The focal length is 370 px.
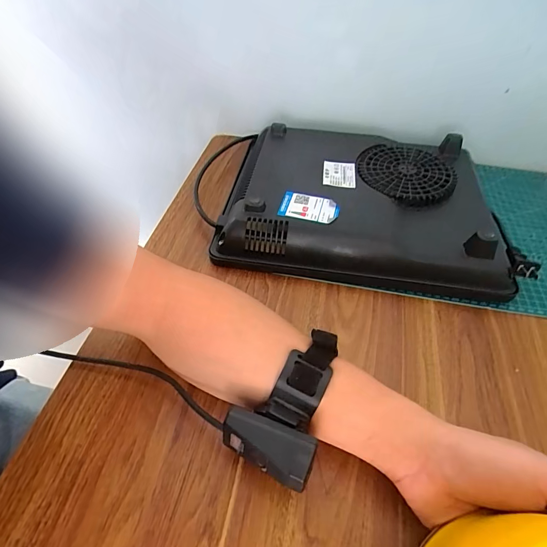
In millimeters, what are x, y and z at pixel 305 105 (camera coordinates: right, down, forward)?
(56, -297, 647)

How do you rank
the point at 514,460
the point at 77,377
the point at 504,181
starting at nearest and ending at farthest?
the point at 514,460
the point at 77,377
the point at 504,181

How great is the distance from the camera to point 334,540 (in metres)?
0.264

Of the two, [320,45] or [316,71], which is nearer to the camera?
[320,45]

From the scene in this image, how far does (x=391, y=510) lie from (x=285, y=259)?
10.38 inches

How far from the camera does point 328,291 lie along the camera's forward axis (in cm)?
41.5

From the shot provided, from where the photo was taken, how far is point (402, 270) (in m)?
0.404

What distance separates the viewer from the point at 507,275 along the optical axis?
392mm

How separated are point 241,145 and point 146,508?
0.496 meters

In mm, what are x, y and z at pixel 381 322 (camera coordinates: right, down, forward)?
(114, 52, 390)

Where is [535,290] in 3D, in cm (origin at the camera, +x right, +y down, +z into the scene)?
(30.2, 2.0, 42.3)

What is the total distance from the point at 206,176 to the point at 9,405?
0.370 m

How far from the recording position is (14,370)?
466mm

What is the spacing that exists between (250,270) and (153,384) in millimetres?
161

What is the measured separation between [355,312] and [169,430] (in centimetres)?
21.7

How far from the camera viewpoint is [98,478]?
283 mm

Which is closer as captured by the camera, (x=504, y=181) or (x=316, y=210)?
(x=316, y=210)

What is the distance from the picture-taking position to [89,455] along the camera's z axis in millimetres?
292

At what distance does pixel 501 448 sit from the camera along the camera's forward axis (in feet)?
0.763

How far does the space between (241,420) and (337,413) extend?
7.1cm

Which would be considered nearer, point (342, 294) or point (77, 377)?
point (77, 377)

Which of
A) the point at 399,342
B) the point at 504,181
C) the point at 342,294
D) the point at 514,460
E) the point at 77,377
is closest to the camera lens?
the point at 514,460

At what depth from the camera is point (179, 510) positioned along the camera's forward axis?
0.272 m
